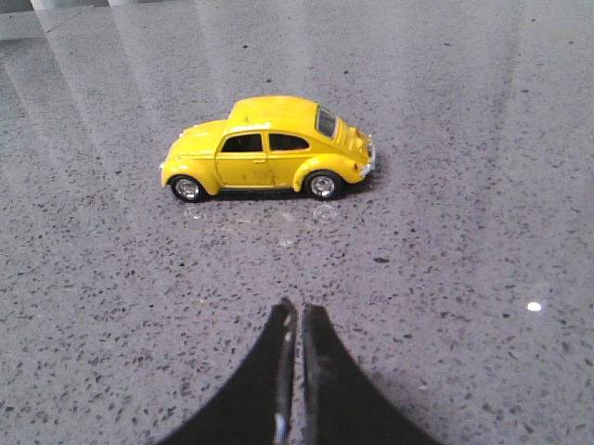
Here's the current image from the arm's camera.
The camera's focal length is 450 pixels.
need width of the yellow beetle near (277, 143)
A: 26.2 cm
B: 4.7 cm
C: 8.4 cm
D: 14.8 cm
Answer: B
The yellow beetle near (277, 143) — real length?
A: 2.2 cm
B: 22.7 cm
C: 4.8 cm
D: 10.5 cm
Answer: D
